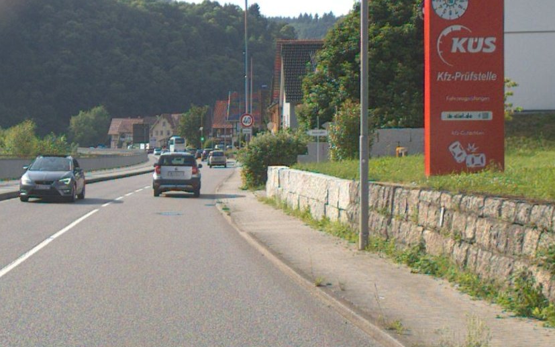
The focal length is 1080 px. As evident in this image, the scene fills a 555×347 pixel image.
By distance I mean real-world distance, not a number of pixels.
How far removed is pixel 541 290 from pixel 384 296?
1.93 metres

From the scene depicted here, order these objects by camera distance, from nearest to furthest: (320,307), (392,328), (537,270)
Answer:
(392,328)
(537,270)
(320,307)

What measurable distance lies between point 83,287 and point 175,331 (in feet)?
10.3

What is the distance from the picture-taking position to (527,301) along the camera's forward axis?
33.8ft

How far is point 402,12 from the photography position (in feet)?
156

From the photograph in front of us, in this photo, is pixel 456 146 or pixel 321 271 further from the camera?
pixel 456 146

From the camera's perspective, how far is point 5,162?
50385 mm

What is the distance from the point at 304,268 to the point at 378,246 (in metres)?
2.28

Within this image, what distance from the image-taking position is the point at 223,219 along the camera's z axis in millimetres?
26774

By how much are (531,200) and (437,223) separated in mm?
3019

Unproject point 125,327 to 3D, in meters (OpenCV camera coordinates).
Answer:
(-1.38, 1.34, 9.81)

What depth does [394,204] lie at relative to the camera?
16655mm

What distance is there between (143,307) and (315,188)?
14189 mm

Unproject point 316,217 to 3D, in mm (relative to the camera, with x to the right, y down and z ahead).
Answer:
(849, 941, 24541)

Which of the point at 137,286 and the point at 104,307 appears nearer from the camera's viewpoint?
the point at 104,307

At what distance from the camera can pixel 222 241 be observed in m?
20.0

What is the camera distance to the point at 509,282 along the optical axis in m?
10.9

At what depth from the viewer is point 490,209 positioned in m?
11.9

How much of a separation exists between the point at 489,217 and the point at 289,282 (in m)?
2.80

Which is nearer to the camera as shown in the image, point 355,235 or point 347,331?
point 347,331

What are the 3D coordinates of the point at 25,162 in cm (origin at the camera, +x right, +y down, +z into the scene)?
(-1298, -51, 5511)

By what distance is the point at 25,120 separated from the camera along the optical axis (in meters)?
58.7

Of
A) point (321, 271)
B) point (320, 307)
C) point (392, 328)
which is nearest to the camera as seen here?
point (392, 328)
